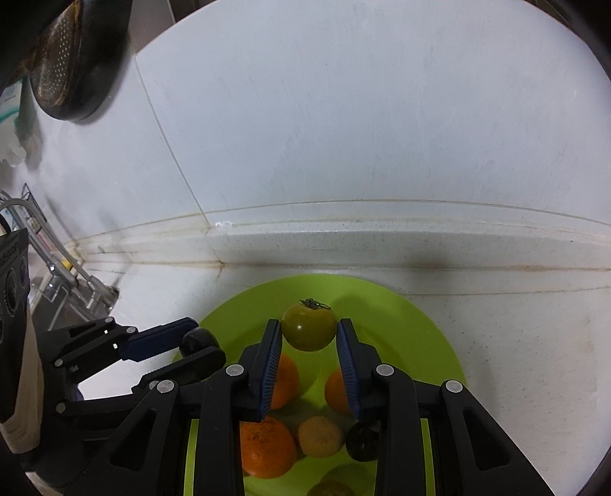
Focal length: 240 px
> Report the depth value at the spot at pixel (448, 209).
0.162 metres
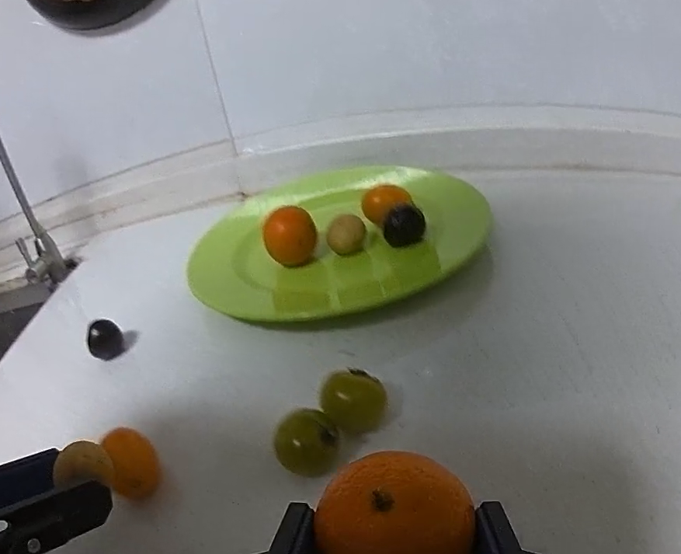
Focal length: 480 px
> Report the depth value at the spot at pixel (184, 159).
0.498 metres
